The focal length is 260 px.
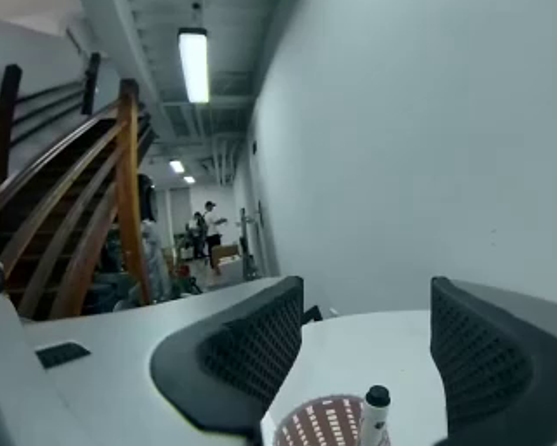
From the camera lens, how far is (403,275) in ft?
2.44

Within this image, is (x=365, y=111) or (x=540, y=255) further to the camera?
(x=365, y=111)

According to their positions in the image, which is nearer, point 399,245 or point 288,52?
point 399,245

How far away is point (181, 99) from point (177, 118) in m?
0.58

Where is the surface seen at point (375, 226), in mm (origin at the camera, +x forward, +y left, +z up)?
(850, -319, -21)

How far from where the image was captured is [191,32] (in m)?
1.69

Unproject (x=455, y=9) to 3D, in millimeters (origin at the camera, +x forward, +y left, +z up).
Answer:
(336, -345, 432)

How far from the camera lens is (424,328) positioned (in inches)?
18.14

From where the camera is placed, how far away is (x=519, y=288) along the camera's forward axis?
37.2 centimetres

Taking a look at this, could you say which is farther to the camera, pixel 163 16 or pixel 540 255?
pixel 163 16

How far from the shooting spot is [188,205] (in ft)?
16.27

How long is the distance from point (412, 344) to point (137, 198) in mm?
2797

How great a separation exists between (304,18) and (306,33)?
0.351 feet

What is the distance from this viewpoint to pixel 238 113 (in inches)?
156.67

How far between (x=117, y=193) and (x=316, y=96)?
7.498ft

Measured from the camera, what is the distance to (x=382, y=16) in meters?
0.57

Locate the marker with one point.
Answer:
(370, 420)

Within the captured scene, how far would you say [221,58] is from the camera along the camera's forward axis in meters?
2.59
